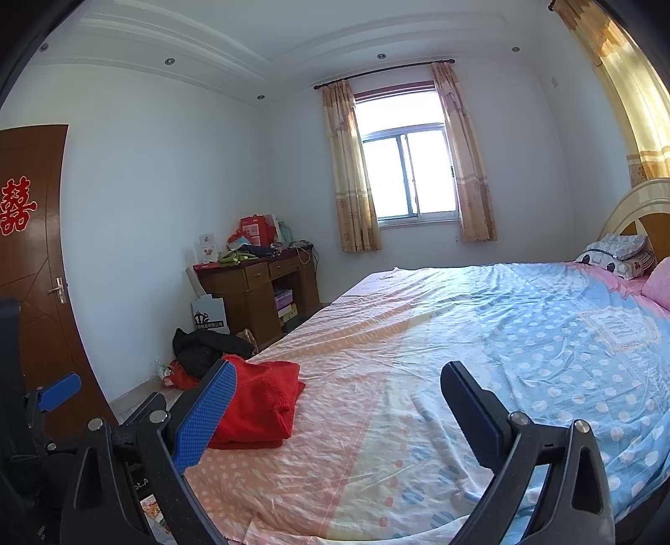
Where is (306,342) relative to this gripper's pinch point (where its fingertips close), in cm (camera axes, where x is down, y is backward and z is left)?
(11.1, -56.9, 8.6)

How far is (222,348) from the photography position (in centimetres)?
161.4

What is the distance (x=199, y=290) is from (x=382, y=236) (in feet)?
5.64

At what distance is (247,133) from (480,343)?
9.723 feet

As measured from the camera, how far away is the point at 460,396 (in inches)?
3.67

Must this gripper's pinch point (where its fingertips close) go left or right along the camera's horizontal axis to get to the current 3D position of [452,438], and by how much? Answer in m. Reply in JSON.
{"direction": "right", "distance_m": 0.165}

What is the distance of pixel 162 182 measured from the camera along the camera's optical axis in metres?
1.57

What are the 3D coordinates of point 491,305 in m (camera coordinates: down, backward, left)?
(0.057, -0.772, -0.529)

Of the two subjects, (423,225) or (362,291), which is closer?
(362,291)

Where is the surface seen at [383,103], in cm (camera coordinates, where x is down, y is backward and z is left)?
(-188.6, -209.4, -46.9)

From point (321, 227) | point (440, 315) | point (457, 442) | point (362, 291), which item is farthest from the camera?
point (321, 227)

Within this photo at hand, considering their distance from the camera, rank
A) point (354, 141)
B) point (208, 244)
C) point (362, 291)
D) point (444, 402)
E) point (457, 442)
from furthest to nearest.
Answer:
point (354, 141)
point (208, 244)
point (362, 291)
point (444, 402)
point (457, 442)

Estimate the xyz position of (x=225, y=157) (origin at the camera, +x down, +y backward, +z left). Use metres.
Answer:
(-1.316, -2.163, 1.121)

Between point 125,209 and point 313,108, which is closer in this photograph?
point 125,209

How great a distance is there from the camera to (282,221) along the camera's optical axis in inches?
108.06

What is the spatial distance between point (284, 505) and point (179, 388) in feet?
5.47

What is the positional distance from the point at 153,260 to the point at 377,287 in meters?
1.60

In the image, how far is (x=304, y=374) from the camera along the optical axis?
1.788 ft

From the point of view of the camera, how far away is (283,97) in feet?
7.87

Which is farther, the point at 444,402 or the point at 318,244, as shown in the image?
the point at 318,244

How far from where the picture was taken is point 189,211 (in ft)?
6.08

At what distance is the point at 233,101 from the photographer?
6.968ft

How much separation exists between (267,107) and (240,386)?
3238mm

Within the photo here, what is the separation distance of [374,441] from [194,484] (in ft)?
0.95

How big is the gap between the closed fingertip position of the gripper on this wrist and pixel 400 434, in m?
0.29

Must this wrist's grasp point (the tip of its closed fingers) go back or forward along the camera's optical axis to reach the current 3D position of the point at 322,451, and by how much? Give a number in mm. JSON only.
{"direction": "forward", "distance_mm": 195}

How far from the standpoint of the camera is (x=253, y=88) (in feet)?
6.71
